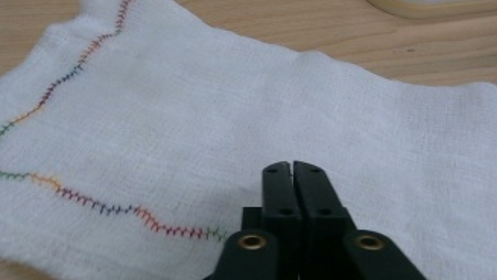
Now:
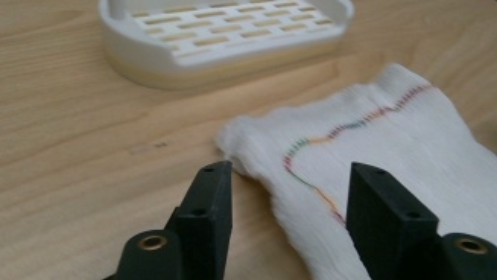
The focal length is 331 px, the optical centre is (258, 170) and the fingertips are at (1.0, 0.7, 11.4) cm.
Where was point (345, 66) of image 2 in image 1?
out of view
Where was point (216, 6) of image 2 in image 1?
out of view
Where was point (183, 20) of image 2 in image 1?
out of view
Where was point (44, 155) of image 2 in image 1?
[343, 44]
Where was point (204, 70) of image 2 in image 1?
[437, 4]
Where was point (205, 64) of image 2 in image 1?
out of view
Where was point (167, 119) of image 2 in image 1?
[410, 35]
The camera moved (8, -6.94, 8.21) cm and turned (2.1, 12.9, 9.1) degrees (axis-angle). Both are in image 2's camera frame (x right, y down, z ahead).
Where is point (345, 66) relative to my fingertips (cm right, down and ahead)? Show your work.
Same point in image 1: out of view, so can't triangulate
Depth by eye ≈ 22.7 cm
Right of the camera = (x − centre x) × depth / focal length = (345 − 258) × 22.7 / 331 = 6.0 cm
Down from the camera = (y − centre y) × depth / focal length = (66 − 170) × 22.7 / 331 = -7.1 cm
Offset = (right, down, depth) − fingertips = (6.0, -7.1, 22.7) − (1.0, 0.7, 11.4) = (5.0, -7.8, 11.3) cm
Between the fingers? no
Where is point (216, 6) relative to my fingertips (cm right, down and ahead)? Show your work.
Same point in image 1: out of view, so can't triangulate
Depth by eye ≈ 21.4 cm
Right of the camera = (x − centre x) × depth / focal length = (216 − 258) × 21.4 / 331 = -2.7 cm
Down from the camera = (y − centre y) × depth / focal length = (6 − 170) × 21.4 / 331 = -10.6 cm
Offset = (right, down, depth) − fingertips = (-2.7, -10.6, 21.4) − (1.0, 0.7, 11.4) = (-3.7, -11.3, 10.0) cm
Between the fingers? no
